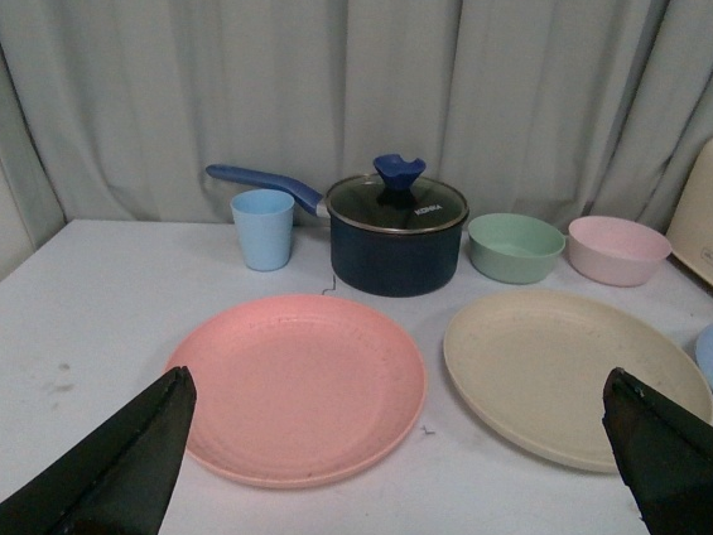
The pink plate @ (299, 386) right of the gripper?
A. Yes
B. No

B.

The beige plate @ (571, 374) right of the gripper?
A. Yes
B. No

A.

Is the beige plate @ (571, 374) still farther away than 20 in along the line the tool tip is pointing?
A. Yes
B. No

B.

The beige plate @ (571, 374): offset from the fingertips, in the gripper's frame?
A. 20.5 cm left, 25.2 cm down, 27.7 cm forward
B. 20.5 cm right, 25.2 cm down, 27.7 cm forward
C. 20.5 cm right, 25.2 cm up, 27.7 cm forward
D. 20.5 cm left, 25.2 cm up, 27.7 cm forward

B.

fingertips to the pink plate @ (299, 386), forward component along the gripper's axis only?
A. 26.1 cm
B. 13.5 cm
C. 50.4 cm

A.

